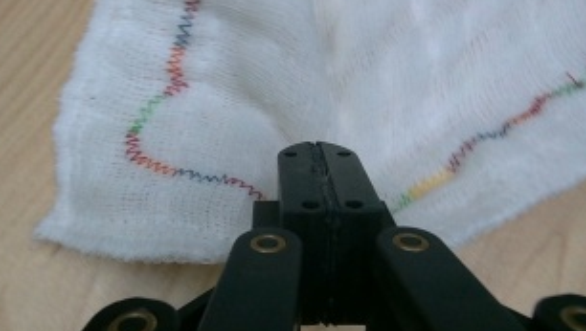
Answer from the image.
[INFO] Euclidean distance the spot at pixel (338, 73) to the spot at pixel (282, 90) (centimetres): 2.6
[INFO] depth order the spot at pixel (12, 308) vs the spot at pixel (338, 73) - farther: spot at pixel (338, 73)
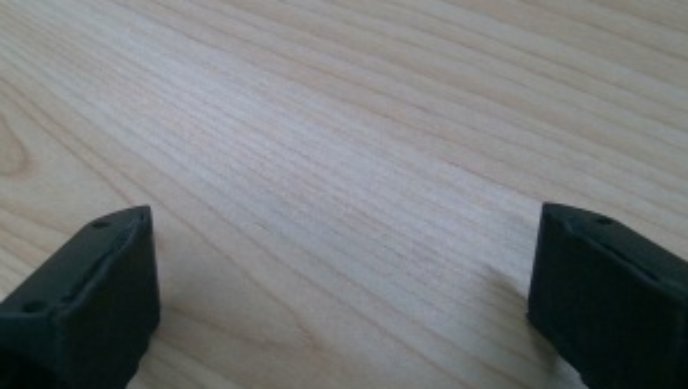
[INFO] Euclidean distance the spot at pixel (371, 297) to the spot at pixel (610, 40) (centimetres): 10.6
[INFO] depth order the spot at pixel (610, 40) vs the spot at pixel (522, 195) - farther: spot at pixel (610, 40)
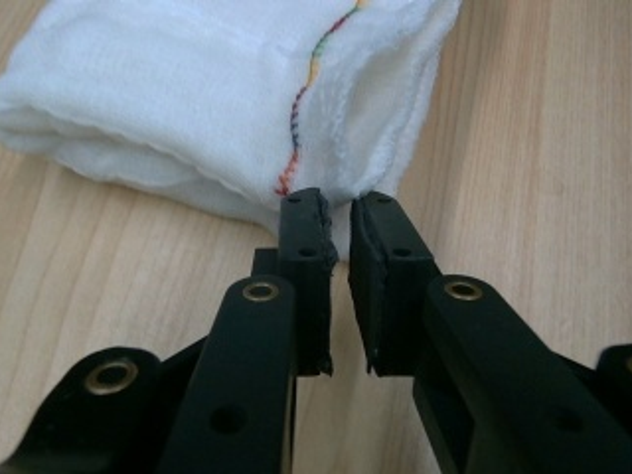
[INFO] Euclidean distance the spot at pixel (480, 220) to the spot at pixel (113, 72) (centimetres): 11.8
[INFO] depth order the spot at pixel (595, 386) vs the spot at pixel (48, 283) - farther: spot at pixel (48, 283)
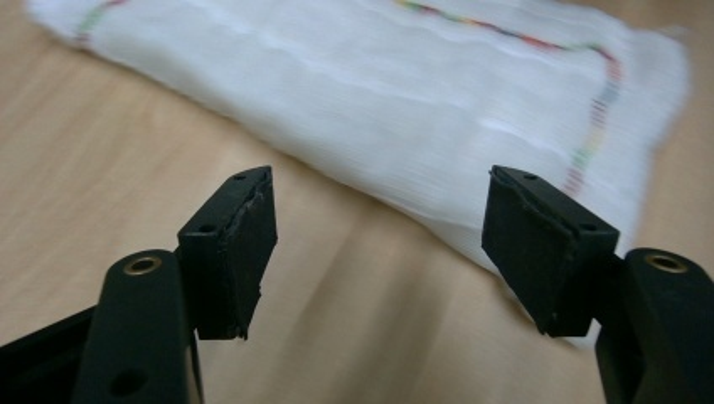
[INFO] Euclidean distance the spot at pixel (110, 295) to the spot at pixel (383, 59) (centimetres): 14.8
